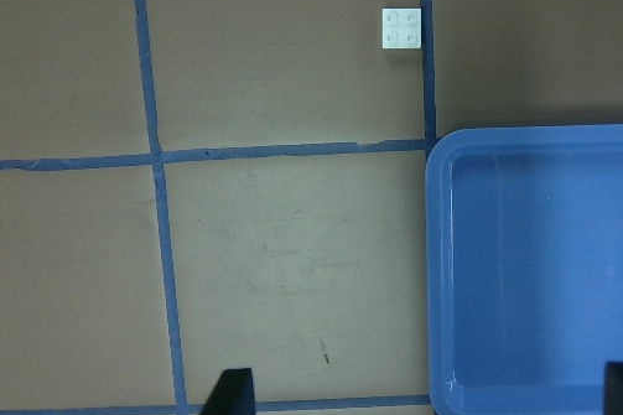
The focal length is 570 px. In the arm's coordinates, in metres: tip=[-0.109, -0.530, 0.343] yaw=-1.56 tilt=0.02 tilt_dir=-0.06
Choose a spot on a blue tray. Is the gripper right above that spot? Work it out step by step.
Blue tray: pixel (587, 244)
Spot straight below the gripper: (396, 199)
Error right in the picture ≈ 0.169 m
Error up in the picture ≈ -0.044 m
Picture right, in the arm's axes = (cos(yaw), sin(yaw)) = (cos(-1.56), sin(-1.56)) = (0.011, -1.000)
Picture up, in the arm's axes = (-sin(yaw), cos(yaw)) = (1.000, 0.011)
Move = error right · picture right + error up · picture up = 0.169 · (0.011, -1.000) + (-0.044) · (1.000, 0.011) = (-0.042, -0.169) m
Target = tip + move = (-0.109, -0.530) + (-0.042, -0.169) = (-0.151, -0.699) m
Length of the move = √((-0.042)² + (-0.169)²) = 0.174 m
Lined up (within 0.02 m)? 0.174 ≥ 0.02, so no
